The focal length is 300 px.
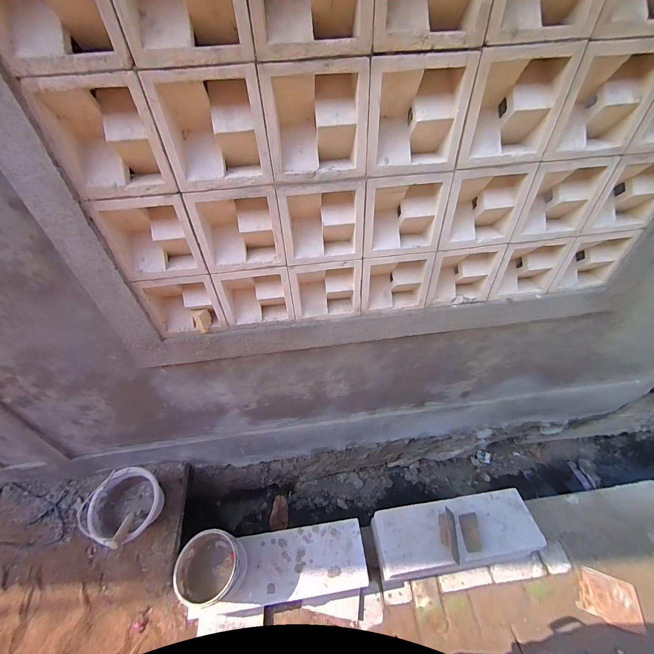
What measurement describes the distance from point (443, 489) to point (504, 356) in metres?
0.881

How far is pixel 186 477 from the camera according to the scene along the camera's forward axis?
1.263 m

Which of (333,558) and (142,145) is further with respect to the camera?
(333,558)

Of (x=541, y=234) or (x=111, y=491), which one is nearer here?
(x=541, y=234)

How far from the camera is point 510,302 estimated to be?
3.107 feet

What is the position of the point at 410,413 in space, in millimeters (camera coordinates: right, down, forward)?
(364, 381, 1326)

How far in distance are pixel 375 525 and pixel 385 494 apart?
0.536 metres

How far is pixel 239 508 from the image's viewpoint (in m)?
1.528

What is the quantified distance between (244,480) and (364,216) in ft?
4.408

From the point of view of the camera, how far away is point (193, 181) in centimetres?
62.0

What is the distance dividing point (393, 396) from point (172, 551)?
1022 mm

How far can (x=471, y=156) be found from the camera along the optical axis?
0.664 metres

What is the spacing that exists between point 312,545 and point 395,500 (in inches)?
27.73

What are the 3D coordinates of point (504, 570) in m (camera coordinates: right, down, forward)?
(0.650, 0.889, 1.105)

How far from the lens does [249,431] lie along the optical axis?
4.052ft

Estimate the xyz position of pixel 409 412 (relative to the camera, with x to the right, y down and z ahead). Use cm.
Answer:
(35.9, 37.3, 131.9)

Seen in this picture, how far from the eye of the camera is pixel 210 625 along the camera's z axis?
991 millimetres

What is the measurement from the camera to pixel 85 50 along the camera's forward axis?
0.488m

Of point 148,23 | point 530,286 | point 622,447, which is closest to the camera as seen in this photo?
point 148,23

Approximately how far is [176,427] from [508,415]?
1.438 metres

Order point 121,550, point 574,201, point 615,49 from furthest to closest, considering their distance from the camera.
1. point 121,550
2. point 574,201
3. point 615,49

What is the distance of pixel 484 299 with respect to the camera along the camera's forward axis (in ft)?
3.040

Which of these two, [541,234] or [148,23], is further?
[541,234]
